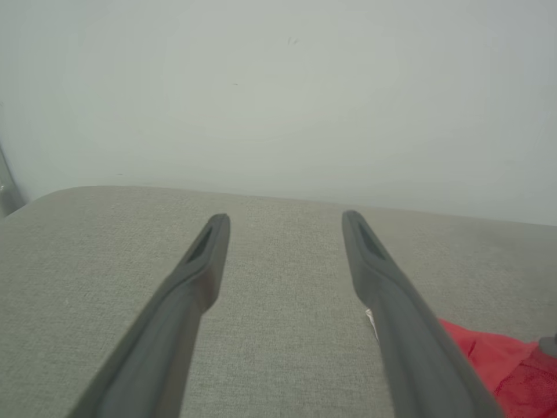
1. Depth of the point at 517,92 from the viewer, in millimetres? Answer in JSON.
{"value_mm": 551}
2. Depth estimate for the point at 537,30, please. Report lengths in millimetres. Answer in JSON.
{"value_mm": 491}
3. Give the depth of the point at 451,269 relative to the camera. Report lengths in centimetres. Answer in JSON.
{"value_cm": 35.8}
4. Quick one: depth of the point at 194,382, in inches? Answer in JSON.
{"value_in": 9.0}
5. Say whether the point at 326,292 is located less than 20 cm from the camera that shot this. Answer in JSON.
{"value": false}
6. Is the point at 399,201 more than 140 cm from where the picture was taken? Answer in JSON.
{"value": false}
